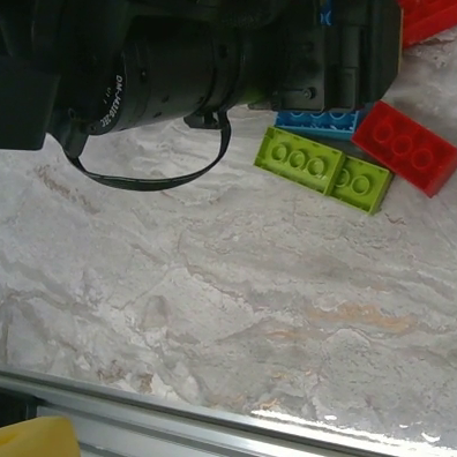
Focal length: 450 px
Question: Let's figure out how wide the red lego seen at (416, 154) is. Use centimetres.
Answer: Approximately 3.2 centimetres.

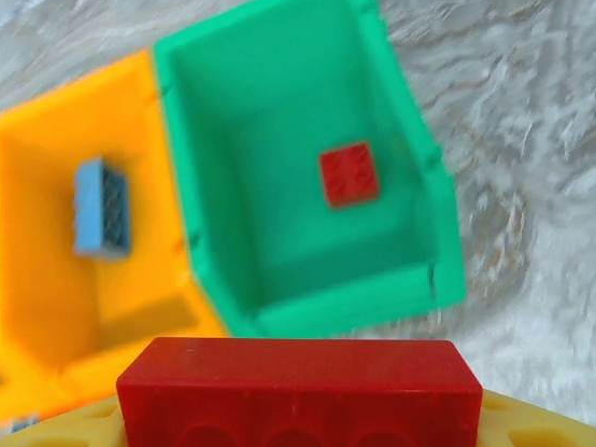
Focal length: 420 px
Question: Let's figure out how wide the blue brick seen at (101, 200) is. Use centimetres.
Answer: Approximately 3.5 centimetres.

